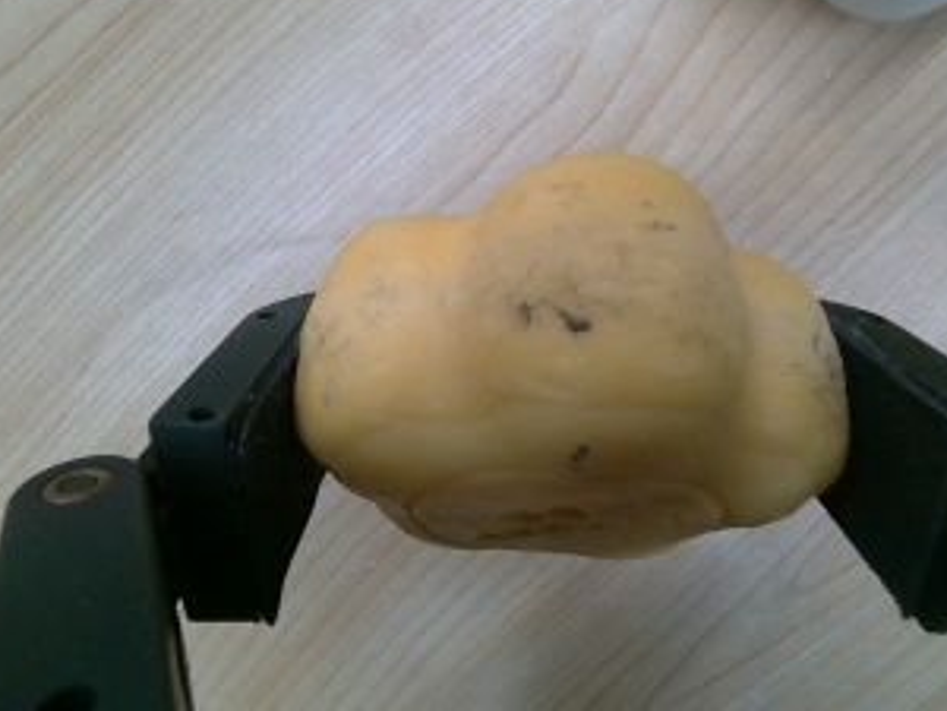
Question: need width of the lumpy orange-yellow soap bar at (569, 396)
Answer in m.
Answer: 0.064

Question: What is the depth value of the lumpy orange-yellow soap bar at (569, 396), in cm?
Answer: 6.3

